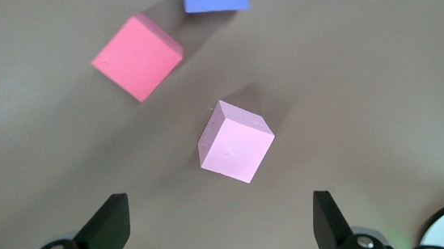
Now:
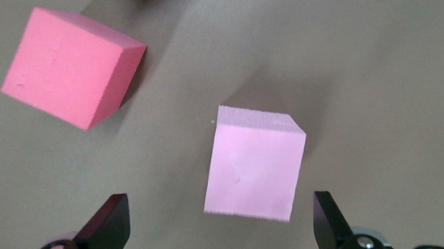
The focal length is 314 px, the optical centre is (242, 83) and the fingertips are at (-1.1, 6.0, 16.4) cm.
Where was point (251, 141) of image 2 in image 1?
[240, 132]
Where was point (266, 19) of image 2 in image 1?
[266, 51]
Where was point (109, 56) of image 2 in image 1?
[171, 60]
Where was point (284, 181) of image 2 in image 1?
[253, 160]
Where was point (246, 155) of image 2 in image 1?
[236, 140]
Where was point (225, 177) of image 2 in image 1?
[220, 150]
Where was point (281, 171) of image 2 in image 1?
[252, 154]
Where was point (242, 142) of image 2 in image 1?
[234, 131]
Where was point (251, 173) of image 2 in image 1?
[236, 151]
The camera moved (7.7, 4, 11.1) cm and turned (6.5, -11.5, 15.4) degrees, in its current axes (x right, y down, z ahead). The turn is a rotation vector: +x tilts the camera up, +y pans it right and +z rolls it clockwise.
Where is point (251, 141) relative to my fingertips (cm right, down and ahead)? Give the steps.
In image 1: (240, 132)
Lens distortion: small
With the camera's turn undone = (240, 132) rotated by (-6.5, 11.5, -15.4) degrees = (323, 161)
Parallax in x = 323 − 251 = 72 px
Pixels from centre = 323 − 242 = 81 px
Depth = (focal length × move right − pixels from centre × move ahead) / parallax = (314 × 7.7 − 81 × 11.1) / 72 = (2417.8 − 899.1) / 72 = 1518.7 / 72 = 21.1 cm
Right of the camera = (x − centre x) × depth / focal length = (251 − 242) × 21.1 / 314 = 0.6 cm
Down from the camera = (y − centre y) × depth / focal length = (141 − 83) × 21.1 / 314 = 3.9 cm
Offset = (right, down, depth) − fingertips = (0.6, 3.9, 21.1) − (-1.1, 6.0, 16.4) = (1.7, -2.1, 4.7) cm
Would closing now pinch that exact spot? no
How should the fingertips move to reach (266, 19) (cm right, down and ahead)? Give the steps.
In image 1: (266, 51)
Lens distortion: small
With the camera's turn undone = (266, 51) rotated by (-6.5, 11.5, -15.4) degrees = (325, 72)
Parallax in x = 325 − 266 = 59 px
Pixels from centre = 325 − 242 = 83 px
Depth = (focal length × move right − pixels from centre × move ahead) / parallax = (314 × 7.7 − 83 × 11.1) / 59 = (2417.8 − 921.3) / 59 = 1496.5 / 59 = 25.4 cm
Right of the camera = (x − centre x) × depth / focal length = (266 − 242) × 25.4 / 314 = 1.9 cm
Down from the camera = (y − centre y) × depth / focal length = (19 − 83) × 25.4 / 314 = -5.2 cm
Offset = (right, down, depth) − fingertips = (1.9, -5.2, 25.4) − (-1.1, 6.0, 16.4) = (3.0, -11.2, 9.0) cm
Would closing now pinch that exact spot? no
